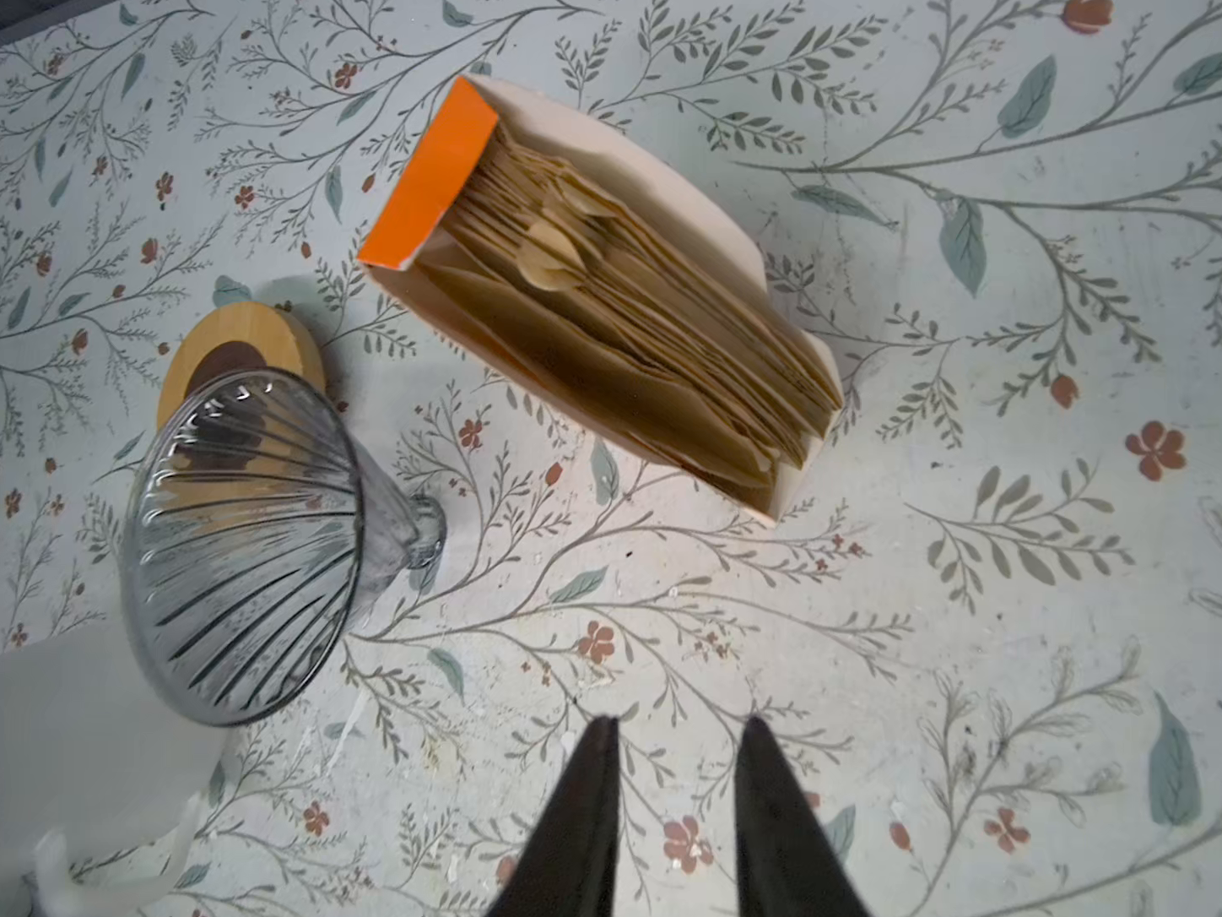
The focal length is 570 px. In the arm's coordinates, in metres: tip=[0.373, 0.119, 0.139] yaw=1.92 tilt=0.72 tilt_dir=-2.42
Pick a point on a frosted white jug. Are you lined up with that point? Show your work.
Frosted white jug: at (28, 773)
Spot straight below the gripper: (776, 633)
Offset right in the picture ≈ -0.288 m
Offset up in the picture ≈ -0.051 m
Picture right, in the arm's axes = (cos(yaw), sin(yaw)) = (cos(1.92), sin(1.92)) = (-0.342, 0.940)
Picture up, in the arm's axes = (-sin(yaw), cos(yaw)) = (-0.940, -0.342)
Move = offset right × picture right + offset up × picture up = -0.288 × (-0.342, 0.940) + (-0.051) × (-0.940, -0.342) = (0.146, -0.253) m
Goal = tip + move = (0.373, 0.119) + (0.146, -0.253) = (0.519, -0.134) m
Distance to move = √(0.146² + (-0.253)²) = 0.292 m
Lined up (within 0.02 m)? 0.292 ≥ 0.02, so no
